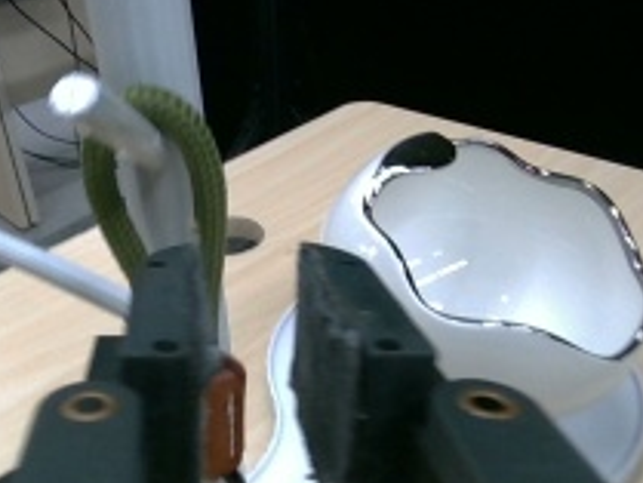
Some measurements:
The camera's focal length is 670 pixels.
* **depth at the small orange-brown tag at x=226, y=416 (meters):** 0.162
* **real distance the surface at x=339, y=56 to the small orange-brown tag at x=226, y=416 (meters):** 1.294
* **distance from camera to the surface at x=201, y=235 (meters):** 0.137
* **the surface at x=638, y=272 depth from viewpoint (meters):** 0.303
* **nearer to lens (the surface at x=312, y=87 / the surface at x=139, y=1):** surface at x=139, y=1
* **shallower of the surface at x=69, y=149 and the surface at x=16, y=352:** surface at x=16, y=352
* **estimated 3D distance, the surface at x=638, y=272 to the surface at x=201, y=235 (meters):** 0.226
